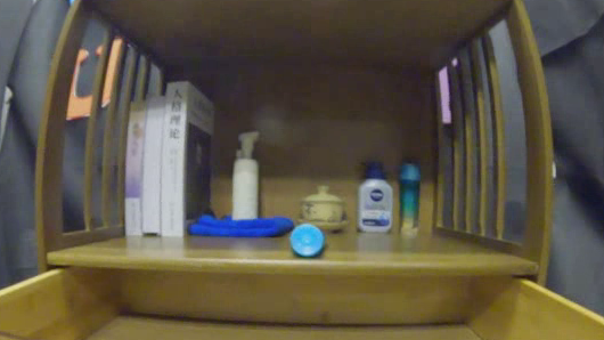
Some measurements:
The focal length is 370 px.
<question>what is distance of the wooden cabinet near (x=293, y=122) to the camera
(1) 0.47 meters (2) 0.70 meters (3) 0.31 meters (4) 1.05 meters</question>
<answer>(2) 0.70 meters</answer>
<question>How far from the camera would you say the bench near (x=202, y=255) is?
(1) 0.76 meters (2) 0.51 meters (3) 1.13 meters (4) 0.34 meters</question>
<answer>(4) 0.34 meters</answer>
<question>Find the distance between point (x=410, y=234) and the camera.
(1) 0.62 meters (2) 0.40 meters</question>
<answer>(1) 0.62 meters</answer>
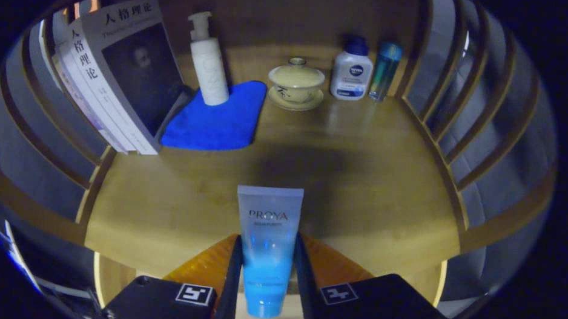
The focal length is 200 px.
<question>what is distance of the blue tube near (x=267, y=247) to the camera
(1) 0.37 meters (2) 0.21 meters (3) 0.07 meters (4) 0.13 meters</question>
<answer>(4) 0.13 meters</answer>
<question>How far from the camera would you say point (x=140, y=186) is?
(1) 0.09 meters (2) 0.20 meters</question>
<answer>(2) 0.20 meters</answer>
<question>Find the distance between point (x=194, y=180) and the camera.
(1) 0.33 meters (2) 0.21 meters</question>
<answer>(2) 0.21 meters</answer>
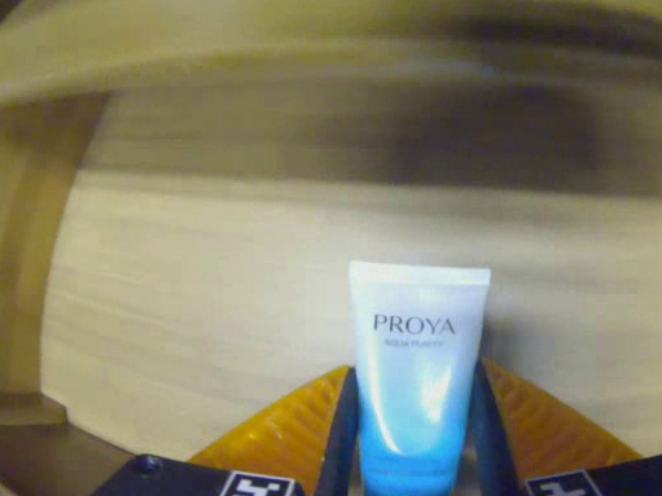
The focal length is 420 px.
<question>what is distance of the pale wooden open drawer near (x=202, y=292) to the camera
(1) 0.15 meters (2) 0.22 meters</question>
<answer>(2) 0.22 meters</answer>
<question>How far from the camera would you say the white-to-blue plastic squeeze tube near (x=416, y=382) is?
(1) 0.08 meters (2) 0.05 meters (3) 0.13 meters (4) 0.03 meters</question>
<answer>(3) 0.13 meters</answer>
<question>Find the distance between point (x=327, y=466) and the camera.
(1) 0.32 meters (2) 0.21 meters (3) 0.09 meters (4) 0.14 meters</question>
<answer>(3) 0.09 meters</answer>
